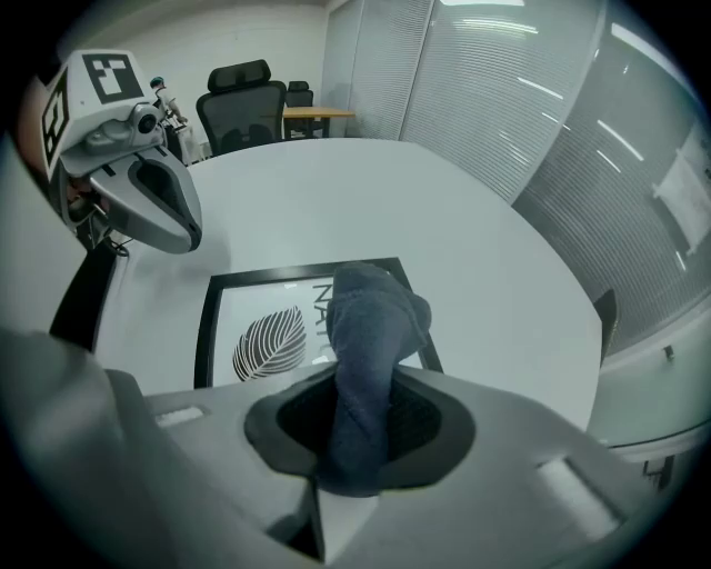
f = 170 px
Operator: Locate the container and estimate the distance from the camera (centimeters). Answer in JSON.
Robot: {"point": null, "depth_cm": null}
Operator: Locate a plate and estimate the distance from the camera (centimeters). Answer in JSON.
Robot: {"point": null, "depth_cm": null}
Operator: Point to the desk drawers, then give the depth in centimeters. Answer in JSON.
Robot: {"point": null, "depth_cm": null}
Operator: How far from the camera would you say the cloth is? Give it in centimeters. Roughly is fine. Answer in JSON.
Robot: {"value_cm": 9}
